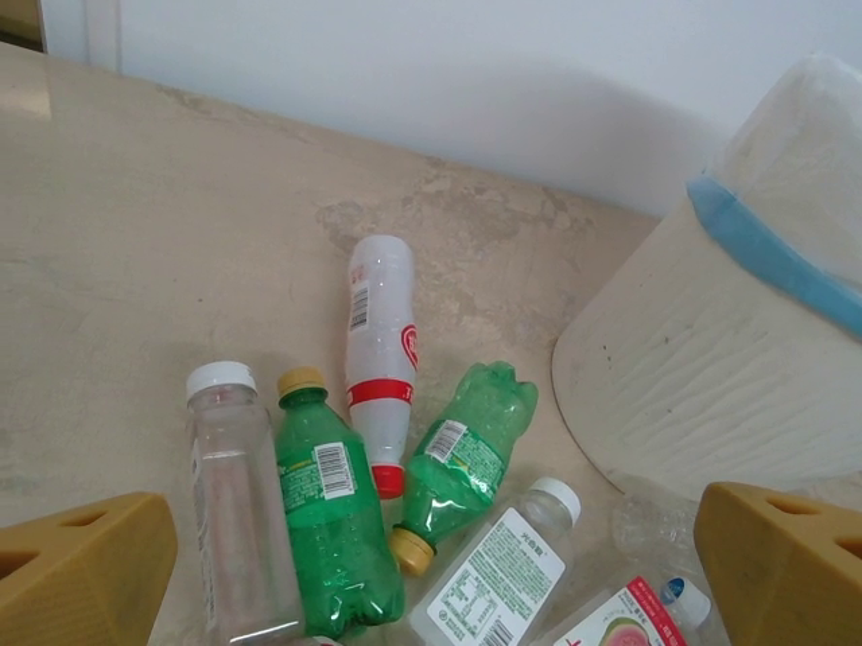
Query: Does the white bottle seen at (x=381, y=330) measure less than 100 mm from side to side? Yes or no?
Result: Yes.
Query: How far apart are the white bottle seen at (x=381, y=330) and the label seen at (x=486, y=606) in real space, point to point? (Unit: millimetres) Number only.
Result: 191
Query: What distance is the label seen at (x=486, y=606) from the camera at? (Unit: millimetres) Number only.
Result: 307
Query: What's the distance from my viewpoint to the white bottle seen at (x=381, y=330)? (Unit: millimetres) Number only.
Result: 385
